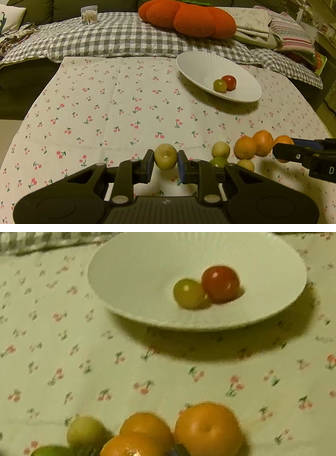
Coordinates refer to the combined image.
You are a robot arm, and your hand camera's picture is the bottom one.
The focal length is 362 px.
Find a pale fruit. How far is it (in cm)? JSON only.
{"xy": [86, 432], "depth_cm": 23.4}
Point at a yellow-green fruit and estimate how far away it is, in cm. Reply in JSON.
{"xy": [189, 293], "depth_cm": 32.1}
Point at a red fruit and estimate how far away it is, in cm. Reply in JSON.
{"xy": [222, 283], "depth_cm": 31.9}
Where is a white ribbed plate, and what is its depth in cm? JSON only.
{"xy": [135, 265], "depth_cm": 37.1}
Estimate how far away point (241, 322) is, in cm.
25.9
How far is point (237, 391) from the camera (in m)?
0.262
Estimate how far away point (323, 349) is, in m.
0.273
